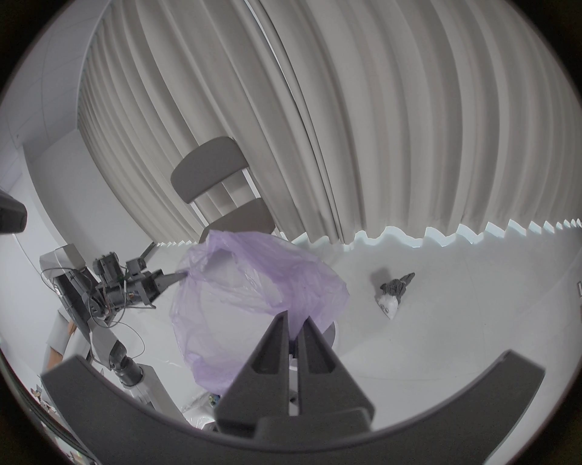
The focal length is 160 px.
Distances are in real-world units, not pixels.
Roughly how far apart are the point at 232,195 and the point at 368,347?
3.572 feet

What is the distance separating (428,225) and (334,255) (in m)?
0.583

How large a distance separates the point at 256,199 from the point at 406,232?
84.4 cm

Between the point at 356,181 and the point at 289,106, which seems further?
the point at 356,181

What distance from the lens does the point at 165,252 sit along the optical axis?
2.016 metres

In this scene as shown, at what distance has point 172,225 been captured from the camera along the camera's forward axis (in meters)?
1.686

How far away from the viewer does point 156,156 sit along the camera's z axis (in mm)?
937

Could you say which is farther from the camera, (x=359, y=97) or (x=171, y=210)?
(x=171, y=210)

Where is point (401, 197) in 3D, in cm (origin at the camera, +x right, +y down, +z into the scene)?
(55.1, -17.5, 66.6)

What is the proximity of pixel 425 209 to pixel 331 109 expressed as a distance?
1.969 ft

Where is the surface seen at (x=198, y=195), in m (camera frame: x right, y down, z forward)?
(-0.477, -0.196, 0.731)

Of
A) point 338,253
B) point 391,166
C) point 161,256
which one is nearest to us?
point 391,166

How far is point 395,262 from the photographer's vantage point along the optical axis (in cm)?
70.7

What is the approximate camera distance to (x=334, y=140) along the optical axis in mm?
552

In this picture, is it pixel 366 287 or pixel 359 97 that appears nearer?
pixel 359 97

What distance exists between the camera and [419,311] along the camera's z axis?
49.5 centimetres

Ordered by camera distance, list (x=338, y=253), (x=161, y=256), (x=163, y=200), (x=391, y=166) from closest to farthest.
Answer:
(x=391, y=166) → (x=338, y=253) → (x=163, y=200) → (x=161, y=256)

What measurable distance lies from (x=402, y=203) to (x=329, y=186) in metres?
0.392

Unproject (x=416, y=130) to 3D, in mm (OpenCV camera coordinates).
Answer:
(452, -367, 402)

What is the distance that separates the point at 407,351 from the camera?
16.13 inches

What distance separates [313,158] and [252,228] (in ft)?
1.252

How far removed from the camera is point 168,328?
0.912 m

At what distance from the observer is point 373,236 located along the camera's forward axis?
2.751 feet
